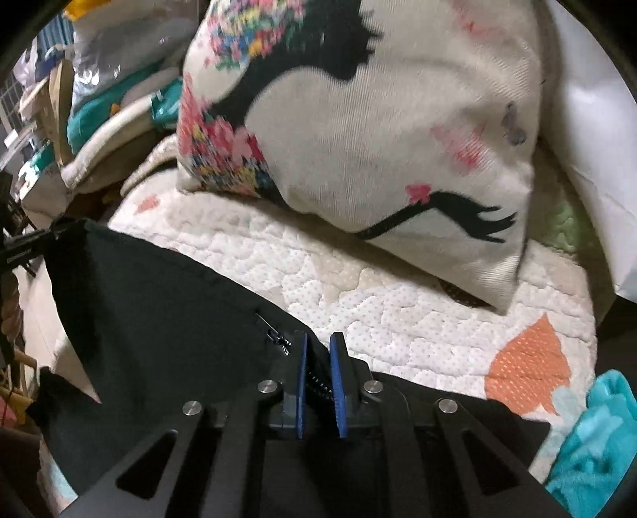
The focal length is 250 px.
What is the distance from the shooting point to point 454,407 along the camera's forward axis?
0.061 meters

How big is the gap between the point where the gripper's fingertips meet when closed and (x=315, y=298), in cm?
5.7

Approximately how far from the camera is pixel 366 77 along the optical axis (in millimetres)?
103

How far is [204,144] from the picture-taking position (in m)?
0.180

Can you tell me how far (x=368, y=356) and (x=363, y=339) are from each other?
0.013 metres

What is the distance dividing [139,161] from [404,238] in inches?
17.82

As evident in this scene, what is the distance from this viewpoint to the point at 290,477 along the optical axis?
0.103 meters

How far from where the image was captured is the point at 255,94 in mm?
131

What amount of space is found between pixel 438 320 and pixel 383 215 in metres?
0.087

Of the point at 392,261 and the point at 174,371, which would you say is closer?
the point at 174,371

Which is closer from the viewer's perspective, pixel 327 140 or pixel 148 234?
pixel 327 140

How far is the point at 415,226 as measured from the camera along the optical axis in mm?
137

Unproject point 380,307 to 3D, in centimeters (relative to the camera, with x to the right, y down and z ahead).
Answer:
(4.8, 2.4, 17.3)

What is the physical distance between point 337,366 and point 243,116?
0.170 m

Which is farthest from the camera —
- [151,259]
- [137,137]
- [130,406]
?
[137,137]

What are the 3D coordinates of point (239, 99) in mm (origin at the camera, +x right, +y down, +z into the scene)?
(-55, -127, 138)

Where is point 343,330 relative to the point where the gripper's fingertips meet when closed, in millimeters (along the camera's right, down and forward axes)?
(19, 4, 40)

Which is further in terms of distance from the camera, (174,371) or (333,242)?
(333,242)

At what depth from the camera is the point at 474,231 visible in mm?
126

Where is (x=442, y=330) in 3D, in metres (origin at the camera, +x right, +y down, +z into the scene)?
(0.092, 0.041, 0.158)

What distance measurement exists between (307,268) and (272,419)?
0.138m

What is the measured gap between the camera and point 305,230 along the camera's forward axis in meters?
0.208

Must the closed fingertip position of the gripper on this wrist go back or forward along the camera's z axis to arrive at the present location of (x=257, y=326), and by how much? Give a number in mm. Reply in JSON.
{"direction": "forward", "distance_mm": 34}

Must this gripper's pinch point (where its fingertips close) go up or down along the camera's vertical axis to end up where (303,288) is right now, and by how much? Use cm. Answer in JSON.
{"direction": "up", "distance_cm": 2.5}

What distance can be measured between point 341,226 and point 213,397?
149mm

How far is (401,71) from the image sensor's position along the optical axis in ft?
0.312

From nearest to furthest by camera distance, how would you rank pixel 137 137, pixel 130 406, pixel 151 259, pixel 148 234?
pixel 130 406
pixel 151 259
pixel 148 234
pixel 137 137
